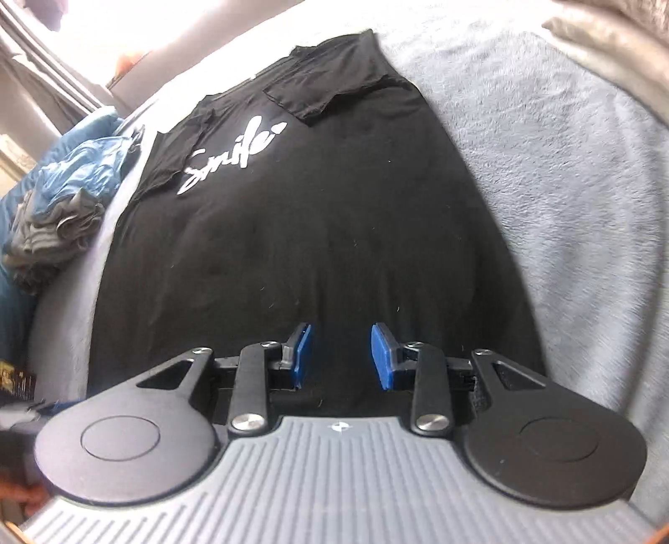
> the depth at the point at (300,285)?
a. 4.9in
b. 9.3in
b
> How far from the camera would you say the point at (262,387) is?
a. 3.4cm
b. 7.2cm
b
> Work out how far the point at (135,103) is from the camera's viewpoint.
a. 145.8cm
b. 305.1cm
a
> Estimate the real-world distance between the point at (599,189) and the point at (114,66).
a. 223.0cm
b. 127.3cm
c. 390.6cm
a
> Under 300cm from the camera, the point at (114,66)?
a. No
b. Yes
b
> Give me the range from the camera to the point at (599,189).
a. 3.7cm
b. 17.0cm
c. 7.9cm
b
